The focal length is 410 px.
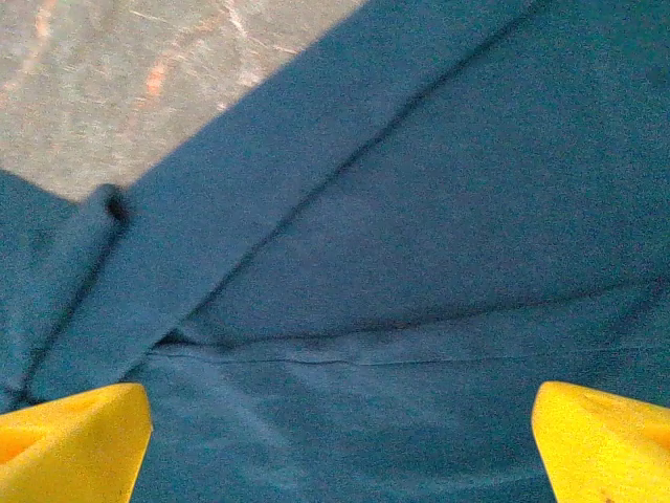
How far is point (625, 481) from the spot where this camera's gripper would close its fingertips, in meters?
0.05

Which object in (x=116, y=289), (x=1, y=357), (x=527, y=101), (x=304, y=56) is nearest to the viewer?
(x=527, y=101)

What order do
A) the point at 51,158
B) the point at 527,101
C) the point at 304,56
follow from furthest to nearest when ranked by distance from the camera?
the point at 51,158
the point at 304,56
the point at 527,101

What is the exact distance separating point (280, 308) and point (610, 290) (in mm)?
138

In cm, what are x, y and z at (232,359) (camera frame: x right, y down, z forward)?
(-5.6, 5.9, 21.4)

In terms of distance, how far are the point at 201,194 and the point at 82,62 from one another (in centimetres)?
12.9

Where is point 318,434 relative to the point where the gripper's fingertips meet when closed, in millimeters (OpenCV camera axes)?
(-10, 54, 102)

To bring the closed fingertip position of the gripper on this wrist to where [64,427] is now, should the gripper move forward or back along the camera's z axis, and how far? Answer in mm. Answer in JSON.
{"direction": "back", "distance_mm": 23}

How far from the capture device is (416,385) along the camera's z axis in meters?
0.17

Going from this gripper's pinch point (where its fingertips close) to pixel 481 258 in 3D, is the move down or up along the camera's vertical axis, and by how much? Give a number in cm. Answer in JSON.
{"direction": "up", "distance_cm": 3.1}

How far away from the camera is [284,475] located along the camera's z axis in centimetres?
20.6

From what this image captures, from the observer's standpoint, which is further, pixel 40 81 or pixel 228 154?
pixel 40 81

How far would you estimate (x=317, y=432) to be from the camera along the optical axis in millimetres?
196

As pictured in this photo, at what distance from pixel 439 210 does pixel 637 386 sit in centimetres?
9.2

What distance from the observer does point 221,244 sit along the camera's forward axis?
214mm

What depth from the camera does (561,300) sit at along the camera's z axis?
14.9 cm

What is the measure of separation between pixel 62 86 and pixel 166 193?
11.8 cm

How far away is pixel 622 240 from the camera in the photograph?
5.52 inches

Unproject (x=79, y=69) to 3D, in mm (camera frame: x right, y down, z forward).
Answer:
(-164, -112, 255)

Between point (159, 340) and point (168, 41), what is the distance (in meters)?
0.17

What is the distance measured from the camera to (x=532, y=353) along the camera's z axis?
153 millimetres

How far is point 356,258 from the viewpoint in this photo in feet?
0.60

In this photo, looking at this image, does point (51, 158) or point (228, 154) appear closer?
point (228, 154)

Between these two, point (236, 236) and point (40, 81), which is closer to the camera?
point (236, 236)

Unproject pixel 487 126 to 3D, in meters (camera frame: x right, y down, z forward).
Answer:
(0.057, -0.047, 0.156)

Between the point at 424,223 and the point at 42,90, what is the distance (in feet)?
0.90

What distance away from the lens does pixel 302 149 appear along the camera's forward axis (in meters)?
0.19
